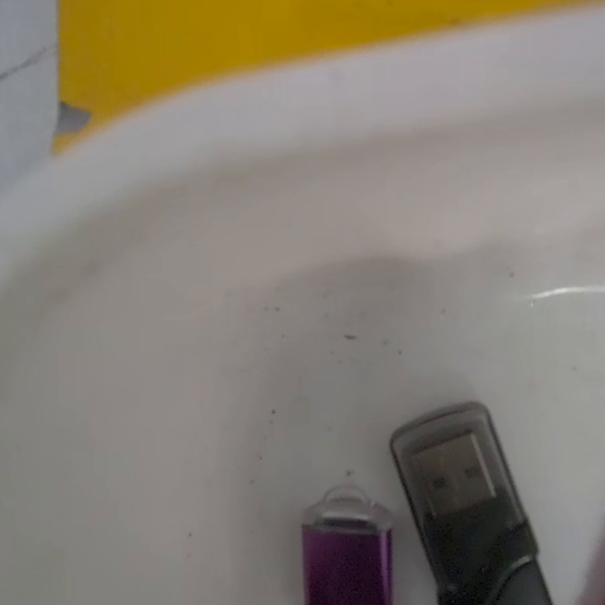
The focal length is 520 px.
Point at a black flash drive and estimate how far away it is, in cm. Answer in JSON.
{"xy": [471, 519], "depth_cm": 9.5}
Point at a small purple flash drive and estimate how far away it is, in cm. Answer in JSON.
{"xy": [347, 526], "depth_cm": 10.1}
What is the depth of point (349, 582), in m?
0.101
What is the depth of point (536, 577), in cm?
9.5
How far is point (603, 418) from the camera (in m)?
0.096
